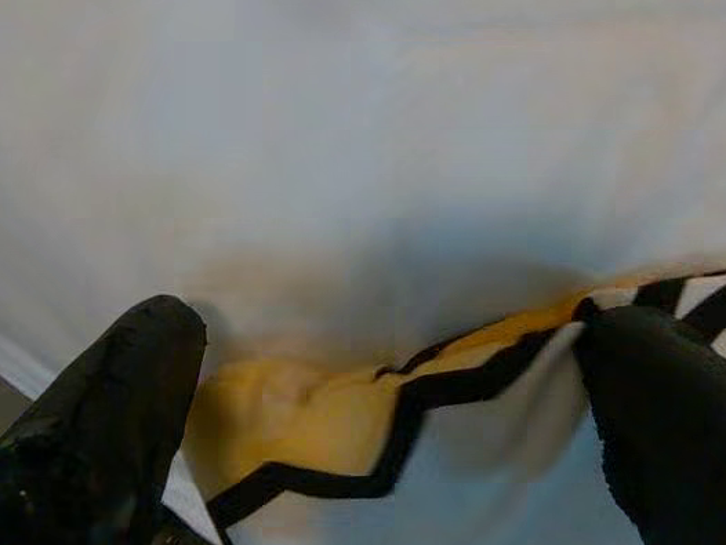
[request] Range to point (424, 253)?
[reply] Estimated at 10.2 centimetres.
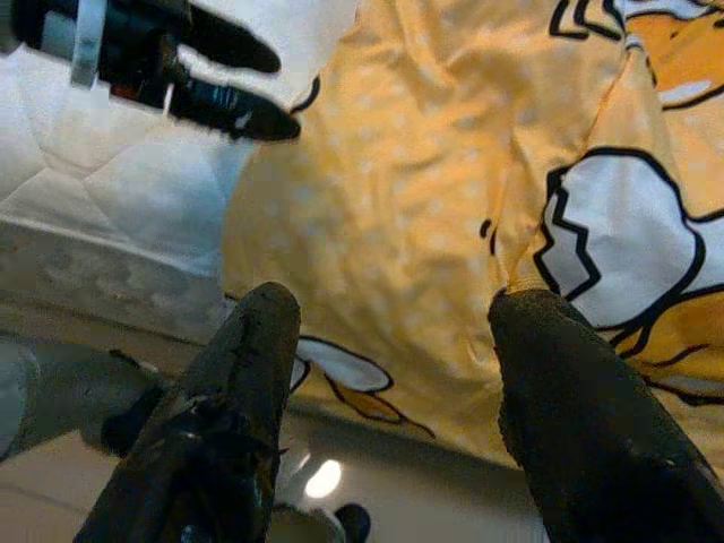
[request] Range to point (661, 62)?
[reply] Estimated at 35.2 centimetres.
